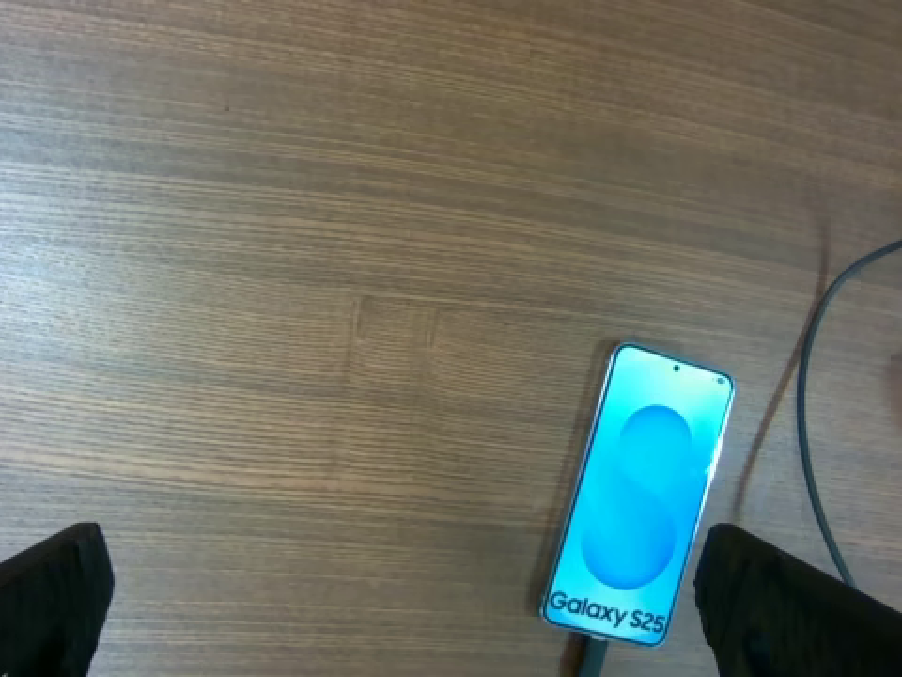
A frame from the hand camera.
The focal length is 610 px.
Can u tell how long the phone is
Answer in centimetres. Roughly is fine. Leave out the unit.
15
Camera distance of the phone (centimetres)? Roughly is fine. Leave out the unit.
31
